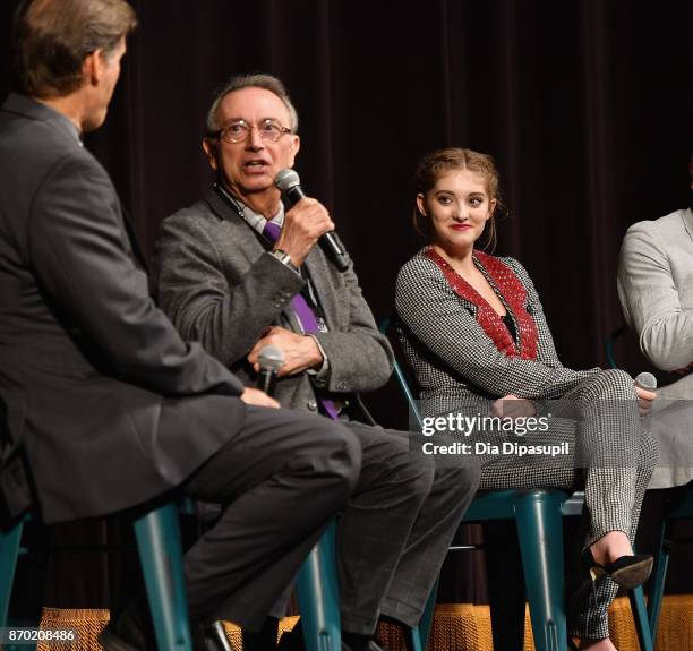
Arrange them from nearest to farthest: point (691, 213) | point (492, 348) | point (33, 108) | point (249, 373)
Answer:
point (33, 108) < point (249, 373) < point (492, 348) < point (691, 213)

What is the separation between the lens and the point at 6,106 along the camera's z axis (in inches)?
143

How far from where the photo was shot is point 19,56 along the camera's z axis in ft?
12.0

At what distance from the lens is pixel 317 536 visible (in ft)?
12.2

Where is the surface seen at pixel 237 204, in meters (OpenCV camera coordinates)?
(-0.22, -0.25, 4.84)

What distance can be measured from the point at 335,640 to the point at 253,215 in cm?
122

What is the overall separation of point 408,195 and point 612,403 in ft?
6.56

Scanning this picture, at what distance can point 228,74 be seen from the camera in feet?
21.1

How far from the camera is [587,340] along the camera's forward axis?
7133 millimetres

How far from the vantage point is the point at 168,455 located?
11.1 feet

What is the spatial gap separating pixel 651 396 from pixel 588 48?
7.42 feet

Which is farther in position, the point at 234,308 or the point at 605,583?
the point at 605,583

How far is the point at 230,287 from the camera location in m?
4.57

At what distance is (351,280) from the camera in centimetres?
511

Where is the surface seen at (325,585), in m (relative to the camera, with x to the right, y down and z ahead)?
(-0.04, 0.44, 3.94)

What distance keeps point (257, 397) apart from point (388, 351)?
102cm

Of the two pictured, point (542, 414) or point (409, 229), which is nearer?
point (542, 414)

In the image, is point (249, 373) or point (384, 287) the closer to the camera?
point (249, 373)

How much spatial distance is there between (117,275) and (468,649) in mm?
3462

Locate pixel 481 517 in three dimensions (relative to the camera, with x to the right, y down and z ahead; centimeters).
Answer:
(29, 41, 503)

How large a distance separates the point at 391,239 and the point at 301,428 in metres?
3.17

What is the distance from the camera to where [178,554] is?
3.48 meters

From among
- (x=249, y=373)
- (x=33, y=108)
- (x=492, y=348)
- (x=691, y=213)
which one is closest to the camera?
(x=33, y=108)
